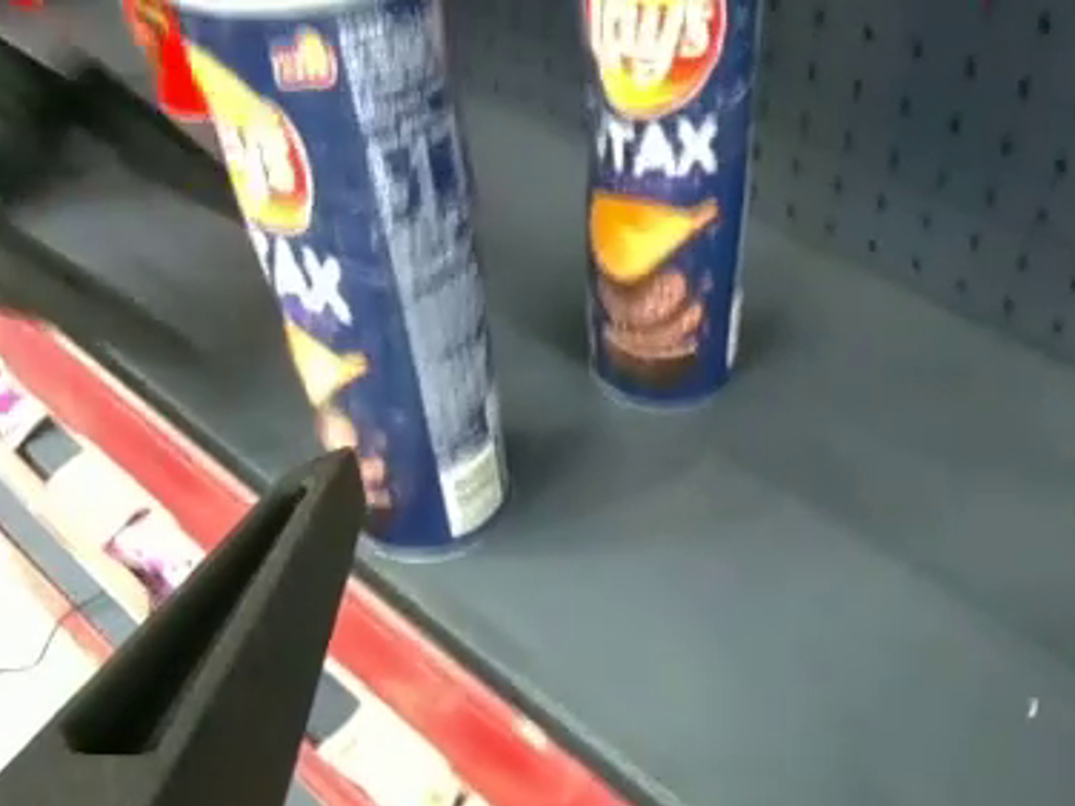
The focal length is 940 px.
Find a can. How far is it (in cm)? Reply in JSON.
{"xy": [321, 72], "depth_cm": 20.5}
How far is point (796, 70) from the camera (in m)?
0.443
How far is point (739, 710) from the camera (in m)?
0.314
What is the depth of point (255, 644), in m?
0.095
